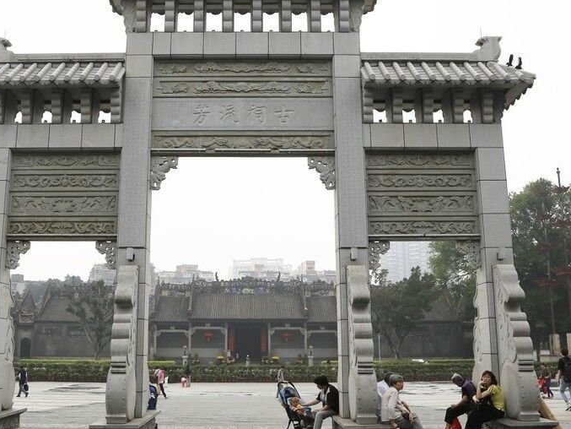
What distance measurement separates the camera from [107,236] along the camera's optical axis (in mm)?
11670

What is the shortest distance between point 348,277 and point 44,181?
5.99 meters

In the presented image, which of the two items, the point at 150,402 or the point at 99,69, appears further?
the point at 150,402

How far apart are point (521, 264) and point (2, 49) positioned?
4556cm

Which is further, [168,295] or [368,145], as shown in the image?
[168,295]

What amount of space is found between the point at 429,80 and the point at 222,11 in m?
4.37

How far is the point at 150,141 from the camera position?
11966mm

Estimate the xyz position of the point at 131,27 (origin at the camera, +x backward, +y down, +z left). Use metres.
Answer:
(-12.48, -3.80, 3.12)

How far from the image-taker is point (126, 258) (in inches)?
448

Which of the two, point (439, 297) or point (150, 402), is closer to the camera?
point (150, 402)

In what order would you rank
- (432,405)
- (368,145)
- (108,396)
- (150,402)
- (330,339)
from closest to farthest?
(108,396) < (368,145) < (150,402) < (432,405) < (330,339)

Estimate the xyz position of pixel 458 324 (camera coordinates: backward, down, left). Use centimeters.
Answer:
(-5585, 927, -1463)

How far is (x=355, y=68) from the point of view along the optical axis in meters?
12.5

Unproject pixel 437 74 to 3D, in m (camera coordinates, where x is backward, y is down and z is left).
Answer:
(-12.04, -2.65, -2.85)

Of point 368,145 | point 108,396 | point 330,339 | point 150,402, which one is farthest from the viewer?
point 330,339

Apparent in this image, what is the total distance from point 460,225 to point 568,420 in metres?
7.09

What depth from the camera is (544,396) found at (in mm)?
26345

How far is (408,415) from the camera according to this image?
35.1ft

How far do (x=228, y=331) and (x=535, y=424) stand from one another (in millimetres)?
44485

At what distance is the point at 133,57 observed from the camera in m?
12.3

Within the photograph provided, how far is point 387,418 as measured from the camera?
35.4 ft

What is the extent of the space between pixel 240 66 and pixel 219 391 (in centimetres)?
2169

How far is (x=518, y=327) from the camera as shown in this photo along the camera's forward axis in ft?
36.1
